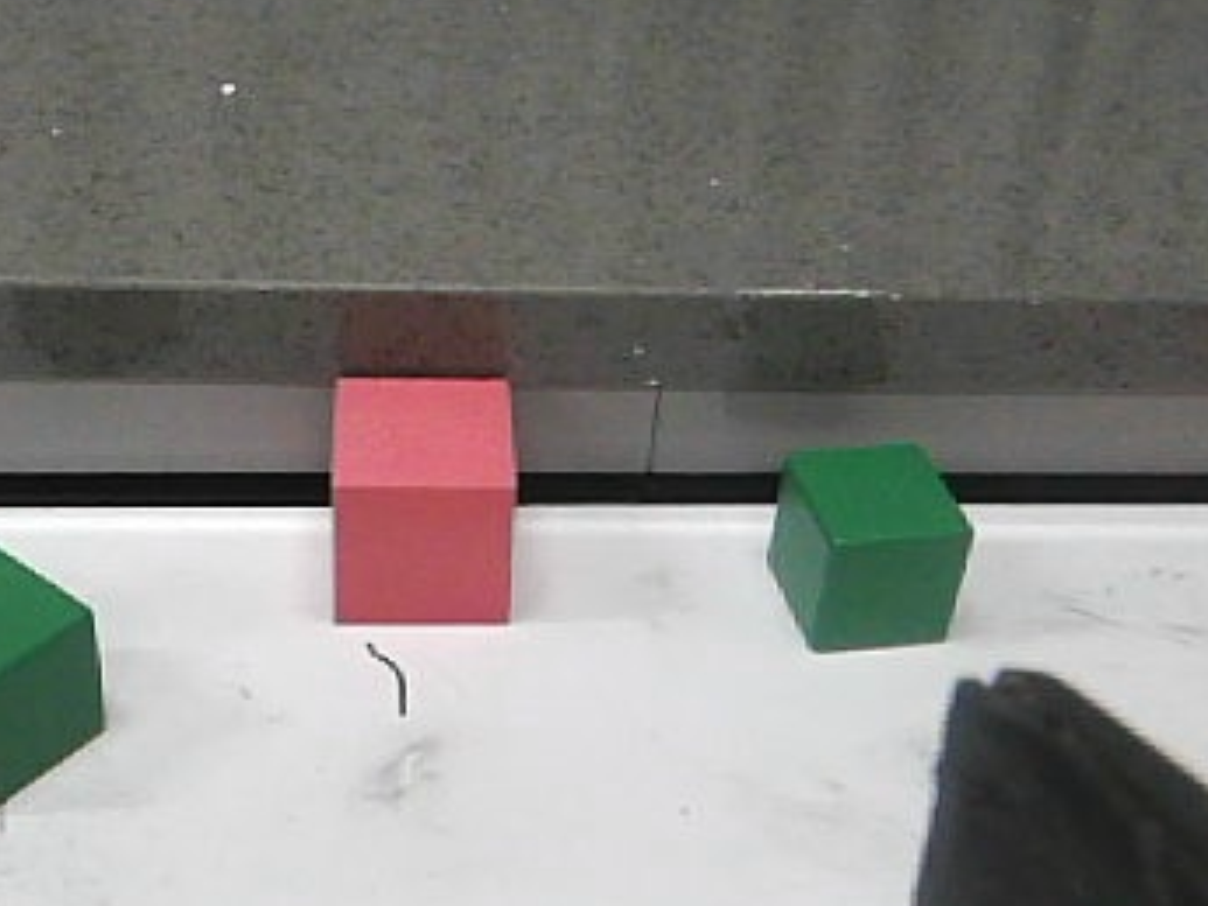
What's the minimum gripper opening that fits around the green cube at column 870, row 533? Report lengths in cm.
7.1 centimetres

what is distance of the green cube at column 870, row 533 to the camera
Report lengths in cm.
55.2 centimetres

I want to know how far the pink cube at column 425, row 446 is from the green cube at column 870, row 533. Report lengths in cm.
14.6 centimetres

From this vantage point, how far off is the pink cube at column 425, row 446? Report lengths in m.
0.561 metres

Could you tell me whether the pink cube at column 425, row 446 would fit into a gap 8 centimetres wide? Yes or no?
yes

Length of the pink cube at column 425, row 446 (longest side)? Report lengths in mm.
82 millimetres

